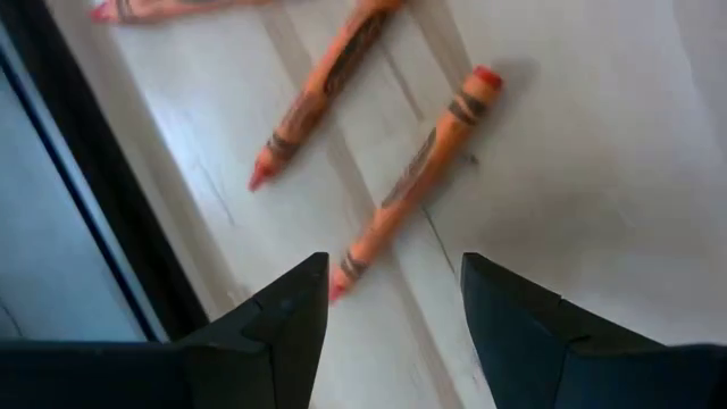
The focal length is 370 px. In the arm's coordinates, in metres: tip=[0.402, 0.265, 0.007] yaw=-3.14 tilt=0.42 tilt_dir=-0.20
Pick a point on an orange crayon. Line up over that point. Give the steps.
Orange crayon: at (412, 182)
Where the gripper would land: (408, 261)
Gap right in the image ≈ 0.002 m
Gap up in the image ≈ 0.026 m
Image right, in the arm's axes = (cos(yaw), sin(yaw)) = (cos(-3.14), sin(-3.14)) = (-1.000, -0.002)
Image up, in the arm's axes = (-sin(yaw), cos(yaw)) = (0.002, -1.000)
Move = gap right × image right + gap up × image up = 0.002 × (-1.000, -0.002) + 0.026 × (0.002, -1.000) = (-0.002, -0.026) m
Goal = tip + move = (0.402, 0.265) + (-0.002, -0.026) = (0.400, 0.239) m
Length of the move = √((-0.002)² + (-0.026)²) = 0.026 m
Lined up before the move (within 0.02 m)? 0.026 ≥ 0.02, so no
